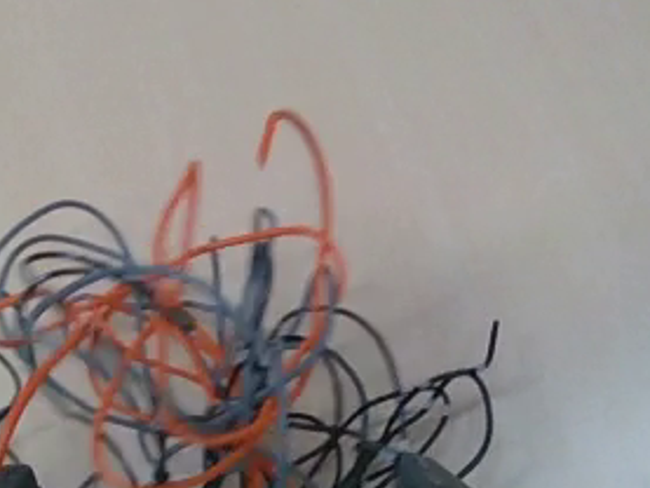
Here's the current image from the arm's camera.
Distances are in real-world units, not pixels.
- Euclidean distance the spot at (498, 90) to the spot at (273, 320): 89 mm.
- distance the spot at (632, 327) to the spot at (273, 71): 131 mm.
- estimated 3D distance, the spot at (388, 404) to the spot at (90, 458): 87 mm.
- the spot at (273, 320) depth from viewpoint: 258 mm.
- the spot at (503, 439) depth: 230 mm.
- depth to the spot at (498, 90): 270 mm.
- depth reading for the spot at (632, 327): 233 mm.
